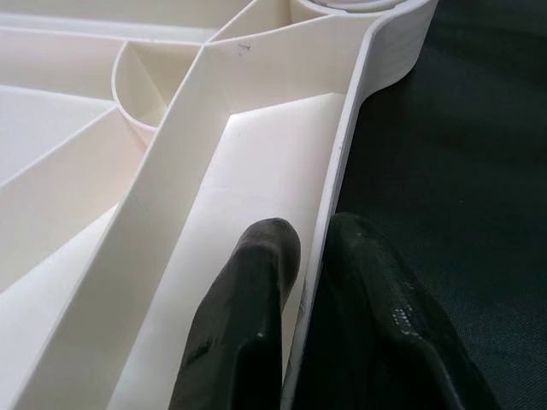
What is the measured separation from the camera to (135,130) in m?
0.153

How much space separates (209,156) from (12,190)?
8.0cm

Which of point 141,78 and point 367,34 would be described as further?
point 141,78

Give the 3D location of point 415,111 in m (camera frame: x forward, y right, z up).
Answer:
(0.162, 0.065, 0.044)

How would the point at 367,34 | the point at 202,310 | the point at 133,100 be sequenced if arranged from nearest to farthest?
the point at 202,310 < the point at 367,34 < the point at 133,100

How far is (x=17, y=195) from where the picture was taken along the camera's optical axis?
0.134 m

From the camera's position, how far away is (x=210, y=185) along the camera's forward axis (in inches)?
6.34

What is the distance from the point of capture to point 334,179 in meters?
0.099

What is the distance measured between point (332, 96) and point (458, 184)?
0.071 m

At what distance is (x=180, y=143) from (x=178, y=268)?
2.06 inches

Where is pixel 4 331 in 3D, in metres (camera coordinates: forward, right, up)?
(0.134, -0.106, -0.049)

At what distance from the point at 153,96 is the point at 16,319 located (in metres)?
0.116

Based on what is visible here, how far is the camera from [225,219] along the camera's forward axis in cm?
15.0

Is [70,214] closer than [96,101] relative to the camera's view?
Yes

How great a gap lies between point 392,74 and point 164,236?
12.4 cm

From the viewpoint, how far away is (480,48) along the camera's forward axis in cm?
17.8

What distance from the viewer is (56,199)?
14.3 centimetres

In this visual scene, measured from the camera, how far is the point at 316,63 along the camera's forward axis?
0.154 metres

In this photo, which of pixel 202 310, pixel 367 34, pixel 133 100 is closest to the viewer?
pixel 202 310

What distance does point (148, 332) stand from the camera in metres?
0.127

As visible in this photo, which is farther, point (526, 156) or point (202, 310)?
point (526, 156)

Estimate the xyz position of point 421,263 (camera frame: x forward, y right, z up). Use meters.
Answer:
(0.121, 0.050, -0.020)
